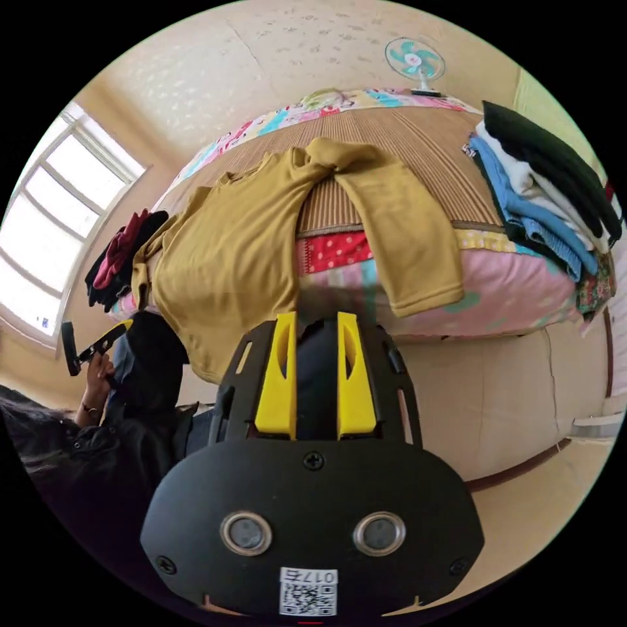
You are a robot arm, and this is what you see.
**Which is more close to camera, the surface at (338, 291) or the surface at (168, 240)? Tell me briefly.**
That's the surface at (338, 291).

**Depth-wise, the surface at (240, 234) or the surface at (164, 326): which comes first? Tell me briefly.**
Should be the surface at (240, 234).

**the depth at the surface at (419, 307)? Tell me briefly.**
It's 24.4 cm away.

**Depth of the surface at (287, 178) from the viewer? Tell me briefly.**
Roughly 37.0 cm from the viewpoint.

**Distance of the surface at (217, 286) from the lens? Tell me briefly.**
Roughly 35.5 cm.

